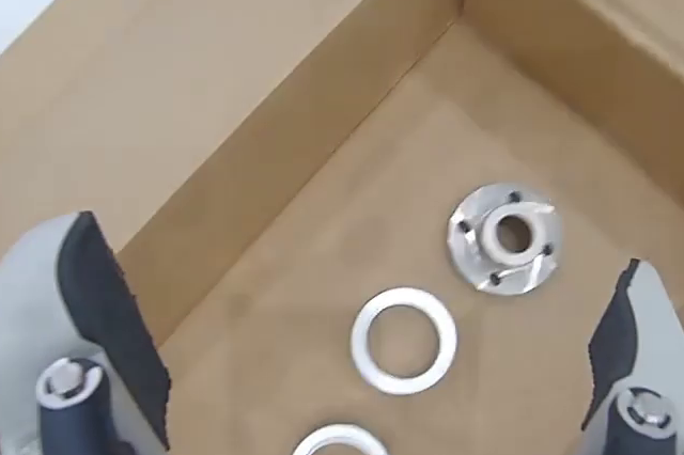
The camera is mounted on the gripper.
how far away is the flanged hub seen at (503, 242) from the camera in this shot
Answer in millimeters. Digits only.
246

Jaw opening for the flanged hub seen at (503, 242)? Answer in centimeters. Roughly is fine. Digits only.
6

